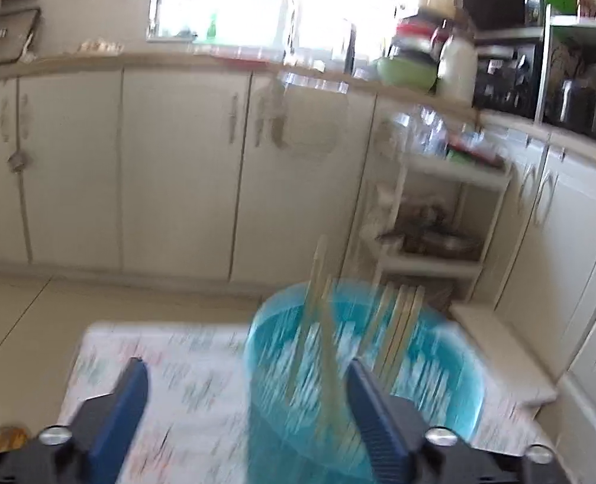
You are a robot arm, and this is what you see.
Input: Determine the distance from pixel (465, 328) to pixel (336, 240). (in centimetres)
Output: I get 50 cm.
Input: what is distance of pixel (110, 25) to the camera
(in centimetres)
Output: Looks like 122 cm.
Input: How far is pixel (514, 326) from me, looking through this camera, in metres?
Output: I'd estimate 0.85 m.
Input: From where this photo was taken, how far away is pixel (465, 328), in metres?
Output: 0.83 m, roughly.
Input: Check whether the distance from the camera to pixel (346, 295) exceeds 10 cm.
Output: Yes
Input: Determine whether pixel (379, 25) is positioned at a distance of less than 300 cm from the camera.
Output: Yes
